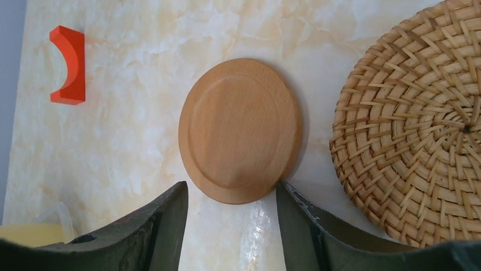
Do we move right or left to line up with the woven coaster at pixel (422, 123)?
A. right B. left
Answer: A. right
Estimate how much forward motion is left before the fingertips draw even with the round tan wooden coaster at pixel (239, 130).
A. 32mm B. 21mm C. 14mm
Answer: A. 32mm
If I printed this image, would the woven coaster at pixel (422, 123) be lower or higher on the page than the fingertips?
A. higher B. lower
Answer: A. higher
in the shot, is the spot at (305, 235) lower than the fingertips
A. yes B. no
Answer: A. yes
